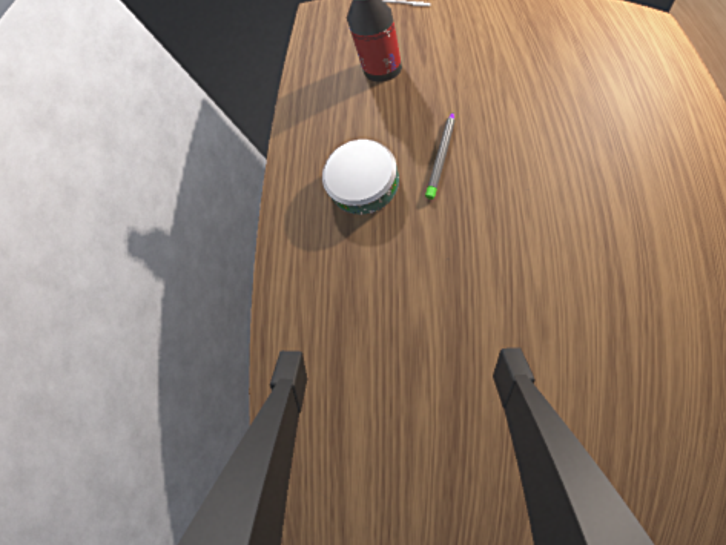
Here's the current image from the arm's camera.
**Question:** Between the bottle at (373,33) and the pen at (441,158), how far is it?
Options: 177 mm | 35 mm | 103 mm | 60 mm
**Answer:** 177 mm

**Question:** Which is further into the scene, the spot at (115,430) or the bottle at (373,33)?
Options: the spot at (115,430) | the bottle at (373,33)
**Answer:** the spot at (115,430)

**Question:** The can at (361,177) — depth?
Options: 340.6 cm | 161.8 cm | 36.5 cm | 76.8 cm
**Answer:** 36.5 cm

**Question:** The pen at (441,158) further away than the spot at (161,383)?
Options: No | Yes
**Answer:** No

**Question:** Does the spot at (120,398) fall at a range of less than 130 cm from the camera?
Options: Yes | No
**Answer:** Yes

